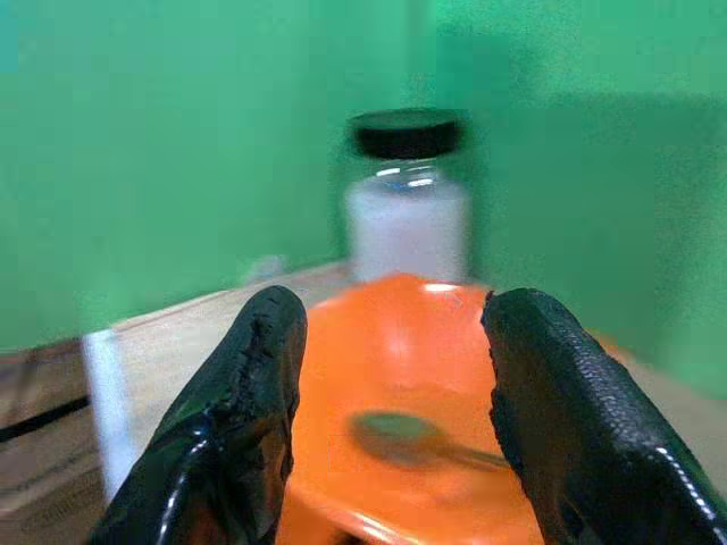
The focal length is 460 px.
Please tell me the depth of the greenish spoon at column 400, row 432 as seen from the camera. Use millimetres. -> 256 millimeters
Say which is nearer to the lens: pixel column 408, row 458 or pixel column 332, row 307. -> Pixel column 408, row 458
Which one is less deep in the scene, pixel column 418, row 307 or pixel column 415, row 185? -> Pixel column 418, row 307
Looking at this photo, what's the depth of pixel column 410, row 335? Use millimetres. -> 290 millimeters
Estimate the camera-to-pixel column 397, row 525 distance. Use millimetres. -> 164 millimeters
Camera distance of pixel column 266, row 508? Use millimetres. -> 68 millimeters
